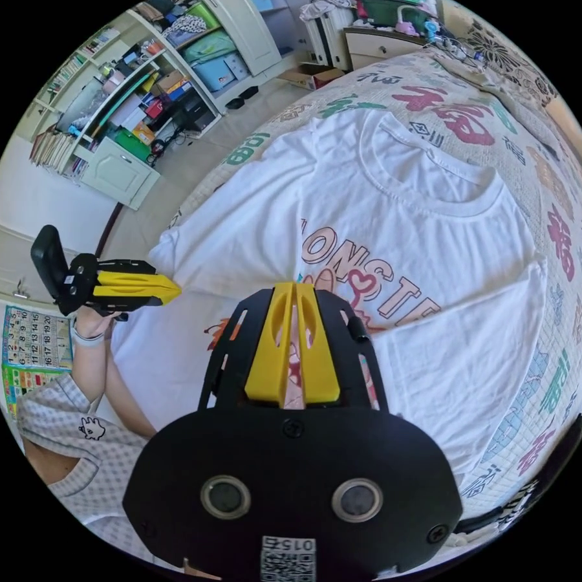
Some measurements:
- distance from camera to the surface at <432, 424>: 11 cm
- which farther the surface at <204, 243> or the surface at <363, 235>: The surface at <204, 243>
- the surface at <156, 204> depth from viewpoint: 112 cm
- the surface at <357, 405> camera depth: 5 cm
